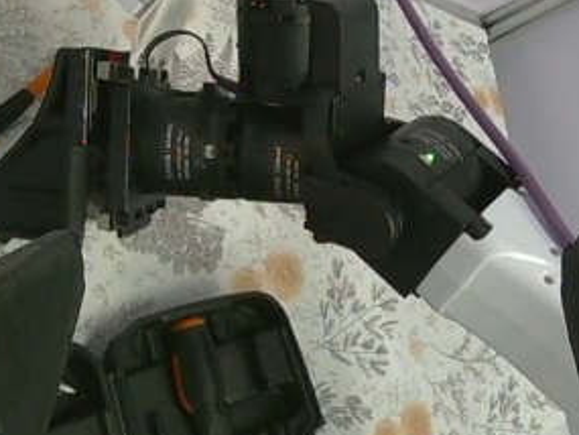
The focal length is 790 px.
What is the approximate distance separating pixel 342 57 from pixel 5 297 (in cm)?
27.5

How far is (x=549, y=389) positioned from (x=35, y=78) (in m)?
0.38

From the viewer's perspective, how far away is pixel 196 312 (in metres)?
0.54

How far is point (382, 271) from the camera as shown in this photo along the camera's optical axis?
386mm

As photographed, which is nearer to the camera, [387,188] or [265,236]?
[387,188]

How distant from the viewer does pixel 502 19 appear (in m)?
1.00

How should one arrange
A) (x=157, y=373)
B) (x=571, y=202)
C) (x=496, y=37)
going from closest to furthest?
(x=157, y=373) → (x=571, y=202) → (x=496, y=37)

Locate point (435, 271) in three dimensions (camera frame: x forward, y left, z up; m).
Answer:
(0.371, -0.069, -0.025)

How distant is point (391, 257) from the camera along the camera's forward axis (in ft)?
1.25

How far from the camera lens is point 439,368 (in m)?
0.73

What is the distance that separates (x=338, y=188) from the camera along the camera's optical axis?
1.214 ft

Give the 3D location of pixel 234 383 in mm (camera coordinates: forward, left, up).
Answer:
(543, 36, -110)

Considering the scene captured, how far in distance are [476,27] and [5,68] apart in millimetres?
640

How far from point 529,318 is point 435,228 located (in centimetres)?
6.0

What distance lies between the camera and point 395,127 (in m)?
0.43

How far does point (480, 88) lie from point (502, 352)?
60.7cm

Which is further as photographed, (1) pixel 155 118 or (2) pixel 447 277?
(1) pixel 155 118

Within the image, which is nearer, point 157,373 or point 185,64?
point 157,373

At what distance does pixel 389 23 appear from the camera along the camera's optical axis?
837mm

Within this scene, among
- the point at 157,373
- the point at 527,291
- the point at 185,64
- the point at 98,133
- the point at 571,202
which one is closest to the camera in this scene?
the point at 527,291

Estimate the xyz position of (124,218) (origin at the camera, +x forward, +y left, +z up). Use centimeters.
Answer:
(42.5, 8.6, 0.0)

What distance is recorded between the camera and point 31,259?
0.13m

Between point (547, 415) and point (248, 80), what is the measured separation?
1.910 feet
